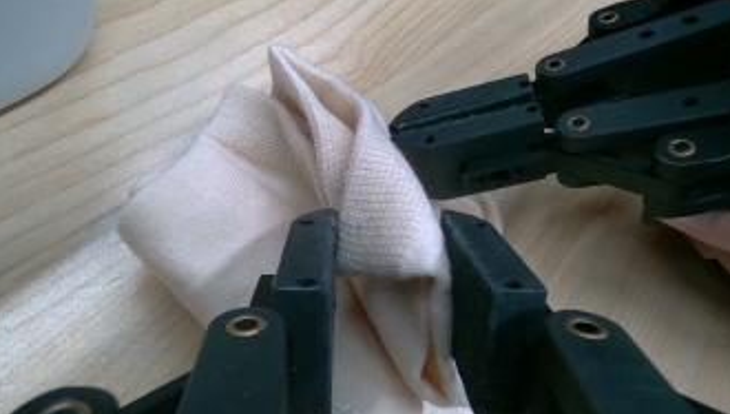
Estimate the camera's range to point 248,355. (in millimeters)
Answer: roughly 59 millimeters
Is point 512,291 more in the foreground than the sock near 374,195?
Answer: yep
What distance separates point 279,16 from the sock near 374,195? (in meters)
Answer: roughly 0.112 meters
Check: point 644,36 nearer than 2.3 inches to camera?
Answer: nope
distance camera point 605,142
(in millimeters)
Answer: roughly 115 millimeters
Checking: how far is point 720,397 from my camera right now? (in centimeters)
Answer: roughly 17.3 centimeters
